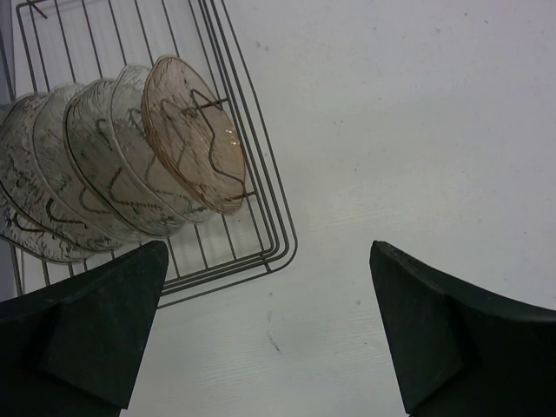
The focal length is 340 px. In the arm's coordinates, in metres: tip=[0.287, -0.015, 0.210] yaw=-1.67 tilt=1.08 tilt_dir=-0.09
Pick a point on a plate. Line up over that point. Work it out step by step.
Plate: at (53, 160)
Going straight down, the gripper lands at: (279, 268)
Gap right in the image ≈ -0.176 m
Gap up in the image ≈ 0.081 m
Image right, in the arm's axes = (cos(yaw), sin(yaw)) = (cos(-1.67), sin(-1.67)) = (-0.099, -0.995)
Image up, in the arm's axes = (-sin(yaw), cos(yaw)) = (0.995, -0.099)
Move = gap right × image right + gap up × image up = -0.176 × (-0.099, -0.995) + 0.081 × (0.995, -0.099) = (0.098, 0.167) m
Goal = tip + move = (0.287, -0.015) + (0.098, 0.167) = (0.385, 0.152) m
Length of the move = √(0.098² + 0.167²) = 0.194 m
Lined up before moving (within 0.02 m)? 0.194 ≥ 0.02, so no
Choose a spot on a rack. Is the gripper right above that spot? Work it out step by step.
Rack: at (76, 41)
Going straight down, the gripper lands at: (279, 268)
Gap right in the image ≈ -0.245 m
Gap up in the image ≈ 0.272 m
Image right, in the arm's axes = (cos(yaw), sin(yaw)) = (cos(-1.67), sin(-1.67)) = (-0.099, -0.995)
Image up, in the arm's axes = (-sin(yaw), cos(yaw)) = (0.995, -0.099)
Move = gap right × image right + gap up × image up = -0.245 × (-0.099, -0.995) + 0.272 × (0.995, -0.099) = (0.295, 0.217) m
Goal = tip + move = (0.287, -0.015) + (0.295, 0.217) = (0.582, 0.202) m
Length of the move = √(0.295² + 0.217²) = 0.366 m
Lined up (within 0.02 m)? 0.366 ≥ 0.02, so no
